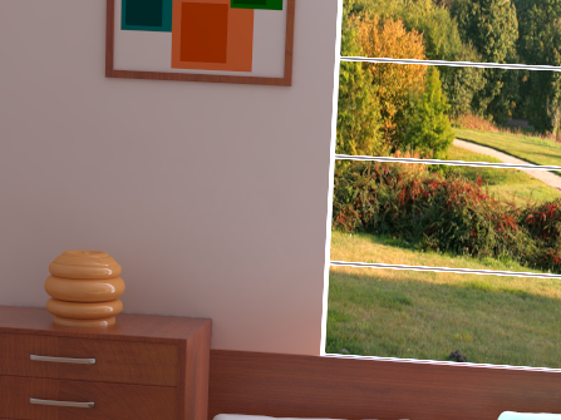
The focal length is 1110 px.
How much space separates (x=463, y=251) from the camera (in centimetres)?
588

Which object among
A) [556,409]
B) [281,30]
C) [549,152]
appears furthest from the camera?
[549,152]

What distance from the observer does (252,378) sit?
3.67 metres

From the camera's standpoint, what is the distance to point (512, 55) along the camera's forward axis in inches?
228

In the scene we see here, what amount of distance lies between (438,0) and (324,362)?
277 cm

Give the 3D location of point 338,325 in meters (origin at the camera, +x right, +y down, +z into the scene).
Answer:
(0.31, 0.62, 5.94)

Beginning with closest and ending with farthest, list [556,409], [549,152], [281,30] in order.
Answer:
[556,409]
[281,30]
[549,152]

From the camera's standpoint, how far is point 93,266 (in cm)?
366

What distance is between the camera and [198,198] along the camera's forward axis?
392 centimetres

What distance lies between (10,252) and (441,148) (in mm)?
2618

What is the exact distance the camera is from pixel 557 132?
18.9 feet

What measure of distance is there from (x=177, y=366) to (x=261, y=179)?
2.43 ft

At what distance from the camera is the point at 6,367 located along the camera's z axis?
362cm

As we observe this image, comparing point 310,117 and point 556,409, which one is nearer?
point 556,409

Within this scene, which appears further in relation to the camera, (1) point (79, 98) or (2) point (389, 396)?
(1) point (79, 98)

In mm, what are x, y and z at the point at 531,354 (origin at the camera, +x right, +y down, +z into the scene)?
(1343, 769, 5858)

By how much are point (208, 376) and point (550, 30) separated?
3005mm

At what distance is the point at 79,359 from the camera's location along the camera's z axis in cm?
356

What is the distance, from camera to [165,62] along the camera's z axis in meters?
3.90

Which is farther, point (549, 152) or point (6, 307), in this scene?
point (549, 152)

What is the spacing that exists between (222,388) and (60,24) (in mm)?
1368

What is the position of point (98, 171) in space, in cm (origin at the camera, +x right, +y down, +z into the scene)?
(-63, -13, 396)

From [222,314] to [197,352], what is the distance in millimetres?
261
